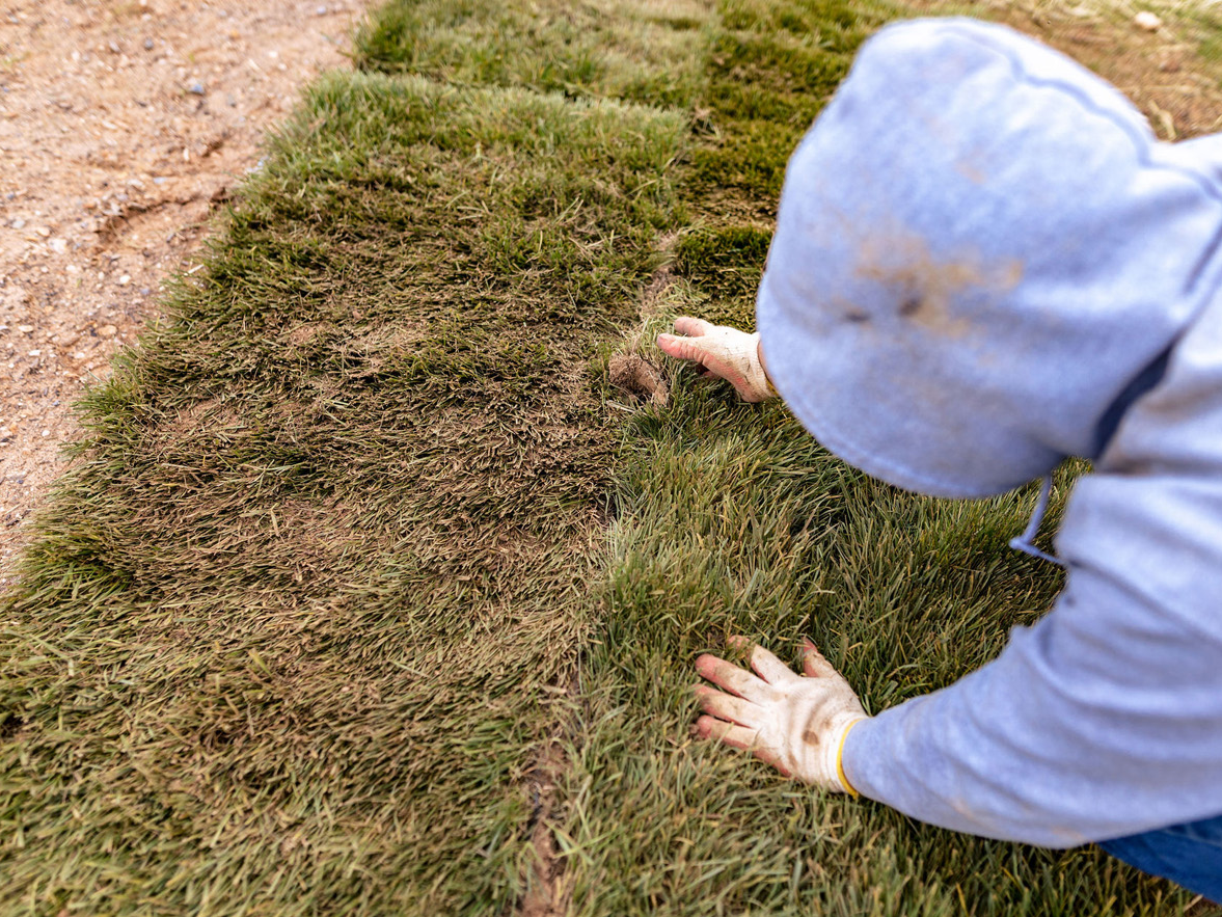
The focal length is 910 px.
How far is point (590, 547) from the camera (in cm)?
103.1
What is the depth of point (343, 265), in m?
1.232
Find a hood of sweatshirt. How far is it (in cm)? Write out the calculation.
Pixel: (981, 261)
Edge pixels: (829, 449), (1115, 90)
Apparent size = √((1115 - 829)² + (449 - 90)²) = 459 px
Real size ≈ 29.9 cm
Distance = focal length · real size / apparent size = 910 · 29.9 / 459 = 59.3 cm
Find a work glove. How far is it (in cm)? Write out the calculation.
Pixel: (781, 711)
Edge pixels: (697, 666), (842, 744)
Apparent size = √((842 - 697)² + (744 - 666)²) = 165 px
Real size ≈ 16.5 cm
Distance = focal length · real size / apparent size = 910 · 16.5 / 165 = 91.0 cm
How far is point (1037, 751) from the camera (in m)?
0.668
